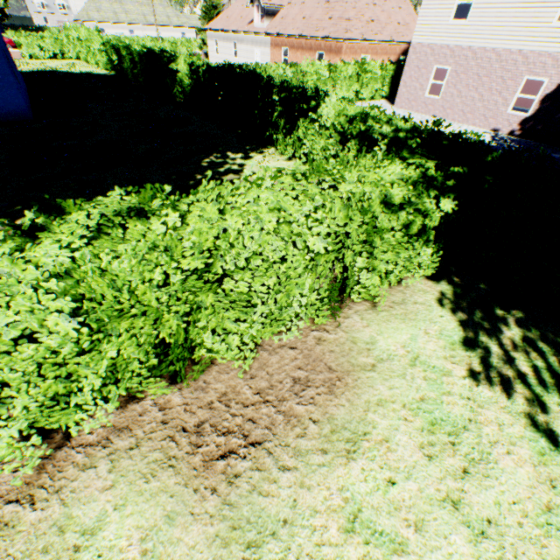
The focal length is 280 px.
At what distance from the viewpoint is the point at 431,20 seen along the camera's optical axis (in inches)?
642

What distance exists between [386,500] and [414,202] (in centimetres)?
363

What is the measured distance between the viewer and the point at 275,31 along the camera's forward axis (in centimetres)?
2644

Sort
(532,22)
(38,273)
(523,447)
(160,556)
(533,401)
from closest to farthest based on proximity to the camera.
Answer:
(38,273), (160,556), (523,447), (533,401), (532,22)

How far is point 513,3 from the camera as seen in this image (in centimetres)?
1345

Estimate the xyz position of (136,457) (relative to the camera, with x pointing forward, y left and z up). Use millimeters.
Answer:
(3180, 1625, -2012)

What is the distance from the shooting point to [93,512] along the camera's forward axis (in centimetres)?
281

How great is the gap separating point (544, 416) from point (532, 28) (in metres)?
18.7

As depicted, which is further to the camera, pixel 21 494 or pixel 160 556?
pixel 21 494

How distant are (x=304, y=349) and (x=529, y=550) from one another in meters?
3.06

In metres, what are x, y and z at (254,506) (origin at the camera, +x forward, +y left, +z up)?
(2.90, 0.27, -2.34)

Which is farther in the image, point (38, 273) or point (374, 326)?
point (374, 326)

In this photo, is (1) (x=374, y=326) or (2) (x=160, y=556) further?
(1) (x=374, y=326)

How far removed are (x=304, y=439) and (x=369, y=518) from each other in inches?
37.6

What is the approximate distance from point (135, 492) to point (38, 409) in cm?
133

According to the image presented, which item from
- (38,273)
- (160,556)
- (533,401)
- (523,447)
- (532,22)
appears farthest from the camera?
(532,22)

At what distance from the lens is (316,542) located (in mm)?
2713

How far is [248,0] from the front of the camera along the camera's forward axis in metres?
27.5

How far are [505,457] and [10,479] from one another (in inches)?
219

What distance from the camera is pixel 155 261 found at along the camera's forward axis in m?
2.59

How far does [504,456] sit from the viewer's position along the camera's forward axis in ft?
11.0

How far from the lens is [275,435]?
3.42m

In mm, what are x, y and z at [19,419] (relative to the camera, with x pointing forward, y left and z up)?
(2533, 2355, -1263)
